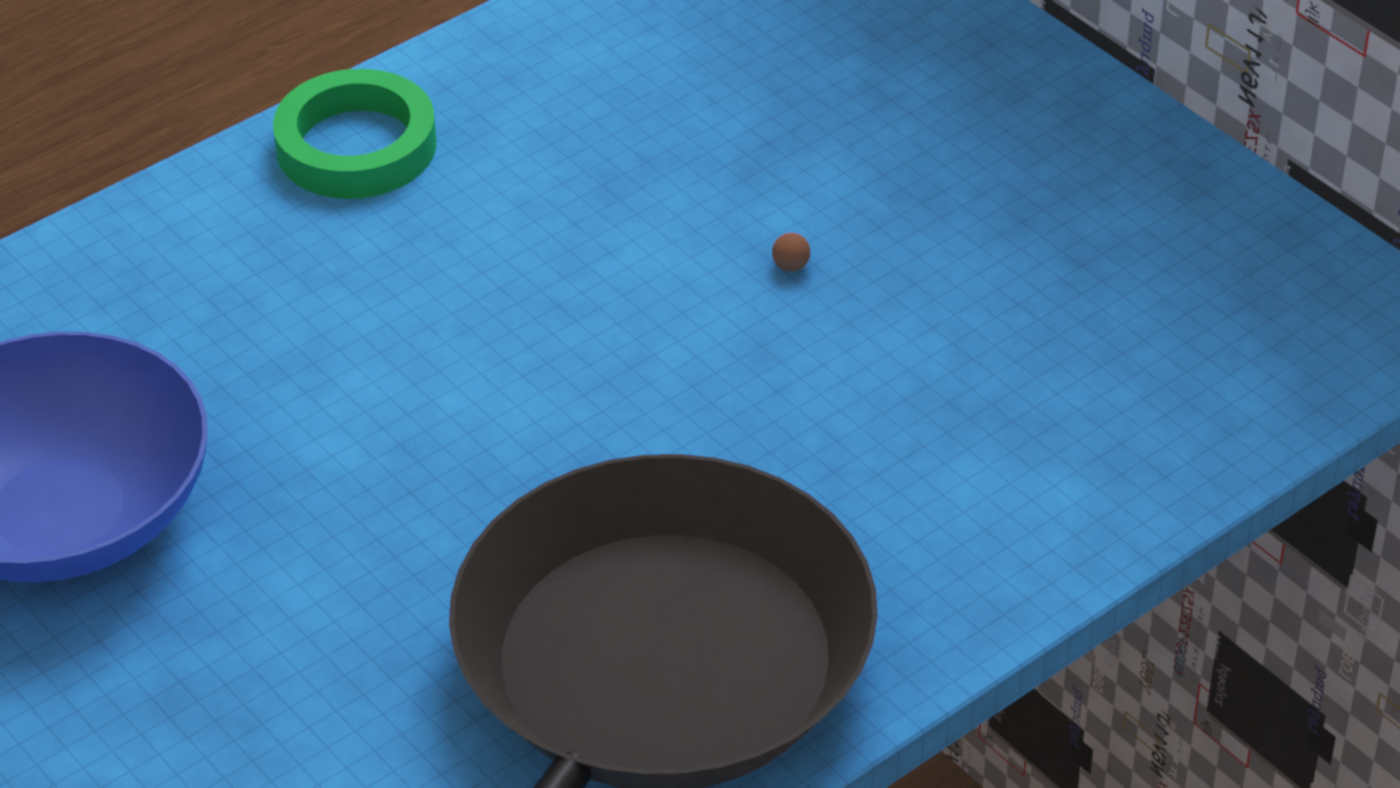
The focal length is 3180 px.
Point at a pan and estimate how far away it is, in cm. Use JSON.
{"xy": [662, 620], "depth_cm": 182.6}
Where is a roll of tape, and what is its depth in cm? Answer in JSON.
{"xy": [355, 168], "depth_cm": 208.7}
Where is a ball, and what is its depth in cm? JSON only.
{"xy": [791, 252], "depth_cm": 202.6}
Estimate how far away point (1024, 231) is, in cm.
206.9
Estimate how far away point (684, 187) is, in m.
2.10
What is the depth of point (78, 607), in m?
1.84
